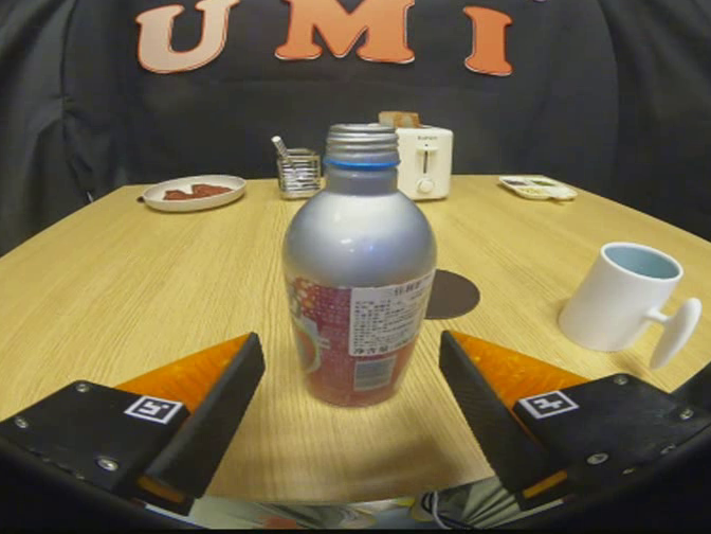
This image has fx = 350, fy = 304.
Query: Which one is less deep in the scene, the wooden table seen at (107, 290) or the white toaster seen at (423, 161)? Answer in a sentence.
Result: In this photo, of the wooden table seen at (107, 290) and the white toaster seen at (423, 161), the one closer to the camera is the wooden table.
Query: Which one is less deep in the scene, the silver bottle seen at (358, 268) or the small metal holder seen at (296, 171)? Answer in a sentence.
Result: In this photo, of the silver bottle seen at (358, 268) and the small metal holder seen at (296, 171), the one closer to the camera is the silver bottle.
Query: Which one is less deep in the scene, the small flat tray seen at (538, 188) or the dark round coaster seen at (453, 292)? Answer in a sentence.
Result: In this photo, of the small flat tray seen at (538, 188) and the dark round coaster seen at (453, 292), the one closer to the camera is the dark round coaster.
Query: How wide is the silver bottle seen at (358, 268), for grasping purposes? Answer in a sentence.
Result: Measured across, the silver bottle seen at (358, 268) comes to 58 mm.
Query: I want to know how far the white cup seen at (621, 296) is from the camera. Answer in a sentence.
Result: The distance from the camera to the white cup seen at (621, 296) is 149 mm.
